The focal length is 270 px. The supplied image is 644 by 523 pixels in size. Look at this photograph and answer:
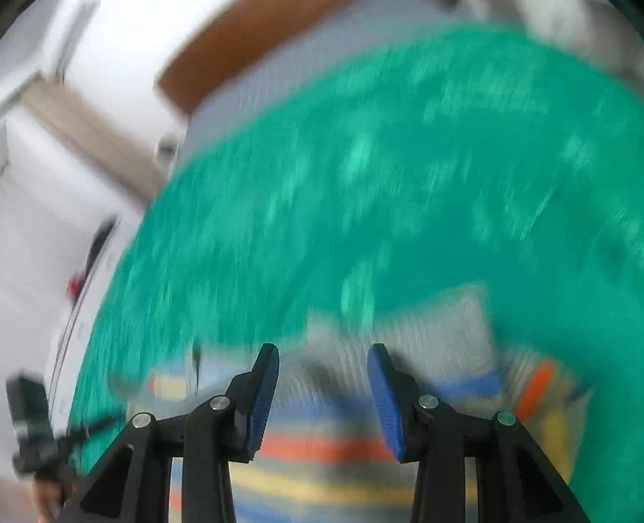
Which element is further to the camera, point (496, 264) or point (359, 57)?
point (359, 57)

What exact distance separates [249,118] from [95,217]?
167.4 centimetres

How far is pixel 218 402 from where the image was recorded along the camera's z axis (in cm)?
7.4

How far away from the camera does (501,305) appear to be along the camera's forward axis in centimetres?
12.3

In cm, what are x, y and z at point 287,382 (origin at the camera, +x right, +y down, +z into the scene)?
(-2.4, 8.3, 16.9)

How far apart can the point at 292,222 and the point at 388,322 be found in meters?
0.160

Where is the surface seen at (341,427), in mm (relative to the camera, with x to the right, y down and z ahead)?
(12, 95, 132)

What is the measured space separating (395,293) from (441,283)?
0.031 metres

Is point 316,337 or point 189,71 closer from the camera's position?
point 316,337

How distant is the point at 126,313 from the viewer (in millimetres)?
485

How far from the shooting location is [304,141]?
1.268 feet

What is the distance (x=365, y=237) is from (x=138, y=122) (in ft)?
7.276

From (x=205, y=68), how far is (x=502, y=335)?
176.9 centimetres

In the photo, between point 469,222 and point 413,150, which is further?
point 413,150

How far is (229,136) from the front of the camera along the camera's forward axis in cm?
77.0

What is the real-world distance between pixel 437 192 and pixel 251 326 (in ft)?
0.636

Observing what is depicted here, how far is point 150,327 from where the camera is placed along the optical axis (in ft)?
1.192

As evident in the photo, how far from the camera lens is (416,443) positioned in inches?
2.38

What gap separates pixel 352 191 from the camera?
0.249 m

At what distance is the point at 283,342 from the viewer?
19.6 centimetres

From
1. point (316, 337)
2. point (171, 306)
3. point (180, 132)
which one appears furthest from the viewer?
point (180, 132)

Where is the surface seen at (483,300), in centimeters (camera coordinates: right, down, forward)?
(9.0, 2.1, 12.9)

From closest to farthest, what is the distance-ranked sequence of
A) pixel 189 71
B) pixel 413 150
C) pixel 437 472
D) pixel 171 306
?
pixel 437 472, pixel 413 150, pixel 171 306, pixel 189 71
